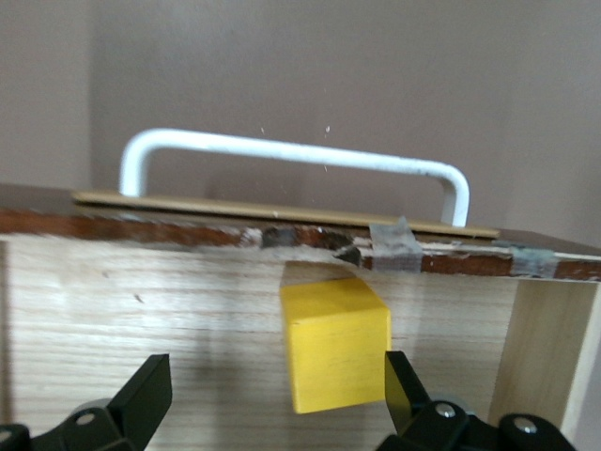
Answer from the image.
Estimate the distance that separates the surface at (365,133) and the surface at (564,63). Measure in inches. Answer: 8in
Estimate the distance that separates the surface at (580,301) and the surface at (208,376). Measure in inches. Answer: 8in
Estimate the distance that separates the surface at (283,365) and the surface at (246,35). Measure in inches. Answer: 10in
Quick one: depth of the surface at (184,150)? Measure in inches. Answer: Around 12in.
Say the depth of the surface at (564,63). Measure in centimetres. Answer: Somewhere near 32cm.
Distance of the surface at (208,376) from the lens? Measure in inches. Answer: 8in, roughly.
